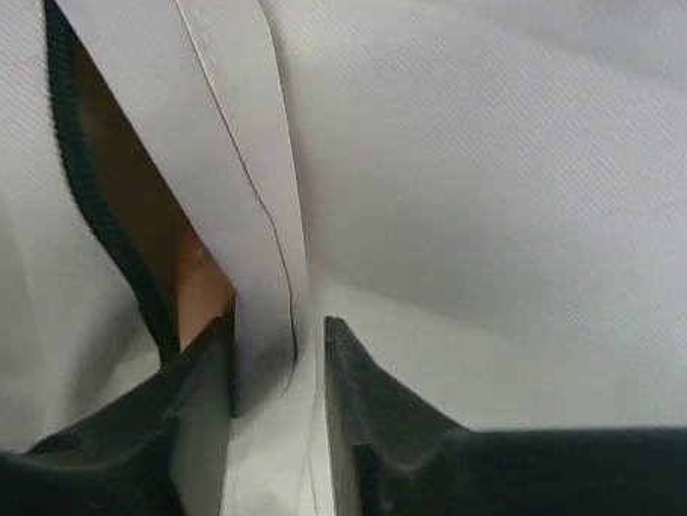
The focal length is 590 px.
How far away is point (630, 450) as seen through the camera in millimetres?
33

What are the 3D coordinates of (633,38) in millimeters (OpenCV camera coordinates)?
(62, -47, 129)

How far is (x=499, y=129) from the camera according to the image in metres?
0.137

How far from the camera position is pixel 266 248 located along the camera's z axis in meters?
0.130

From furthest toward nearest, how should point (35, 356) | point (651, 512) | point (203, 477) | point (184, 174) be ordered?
point (35, 356)
point (184, 174)
point (203, 477)
point (651, 512)

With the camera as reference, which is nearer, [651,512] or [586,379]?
[651,512]

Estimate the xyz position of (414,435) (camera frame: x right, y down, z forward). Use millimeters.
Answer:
(9, 23, 77)

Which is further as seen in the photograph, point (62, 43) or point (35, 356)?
point (35, 356)

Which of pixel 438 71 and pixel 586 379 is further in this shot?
pixel 586 379

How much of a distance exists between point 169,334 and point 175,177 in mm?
40

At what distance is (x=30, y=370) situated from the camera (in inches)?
5.71

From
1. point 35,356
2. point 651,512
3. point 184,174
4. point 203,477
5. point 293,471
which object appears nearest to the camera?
point 651,512

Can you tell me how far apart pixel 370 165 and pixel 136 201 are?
0.053 meters

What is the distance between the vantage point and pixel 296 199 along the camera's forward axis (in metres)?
0.128

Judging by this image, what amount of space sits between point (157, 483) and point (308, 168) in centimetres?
8.1

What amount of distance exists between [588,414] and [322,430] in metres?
0.084

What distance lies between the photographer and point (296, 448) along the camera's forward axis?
177 millimetres

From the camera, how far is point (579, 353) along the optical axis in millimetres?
178

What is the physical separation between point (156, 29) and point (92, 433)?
2.84 inches

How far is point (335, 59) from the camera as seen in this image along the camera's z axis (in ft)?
0.402

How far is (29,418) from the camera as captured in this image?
15.1 centimetres

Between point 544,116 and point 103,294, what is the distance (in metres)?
0.109

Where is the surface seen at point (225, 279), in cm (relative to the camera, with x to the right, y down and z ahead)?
(-2.7, 0.5, 13.3)
